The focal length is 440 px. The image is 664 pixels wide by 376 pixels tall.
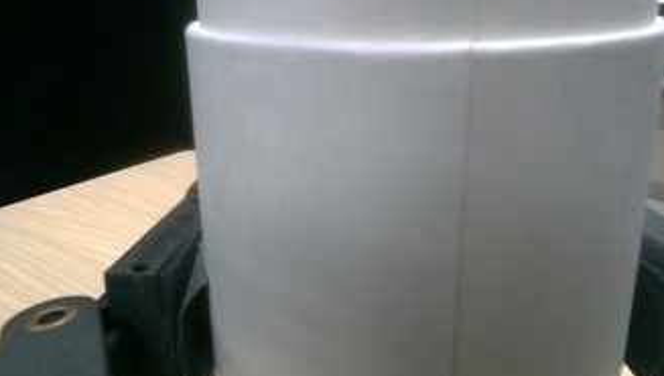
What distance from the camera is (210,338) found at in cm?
7.7

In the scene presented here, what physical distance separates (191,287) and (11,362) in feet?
0.08

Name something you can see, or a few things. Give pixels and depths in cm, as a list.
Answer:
- cup [421, 188]: 4.6 cm

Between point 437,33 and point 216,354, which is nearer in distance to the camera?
point 437,33

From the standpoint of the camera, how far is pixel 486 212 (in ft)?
0.15

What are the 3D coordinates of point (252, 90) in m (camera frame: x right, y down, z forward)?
(-0.009, -0.011, 0.049)

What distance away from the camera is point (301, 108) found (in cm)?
4.6

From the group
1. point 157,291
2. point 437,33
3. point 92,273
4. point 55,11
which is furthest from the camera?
point 55,11

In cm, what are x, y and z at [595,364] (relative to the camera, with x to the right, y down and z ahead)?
(3.7, 2.5, 5.9)

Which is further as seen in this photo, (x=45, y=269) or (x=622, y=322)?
(x=45, y=269)

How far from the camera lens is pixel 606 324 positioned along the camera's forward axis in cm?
5.8

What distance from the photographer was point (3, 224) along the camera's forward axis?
469 mm

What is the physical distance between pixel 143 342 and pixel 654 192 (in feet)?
5.53

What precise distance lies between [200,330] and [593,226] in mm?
60

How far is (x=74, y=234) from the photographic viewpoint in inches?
17.95

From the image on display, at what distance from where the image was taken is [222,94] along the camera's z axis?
53 millimetres

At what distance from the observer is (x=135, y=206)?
20.06 inches
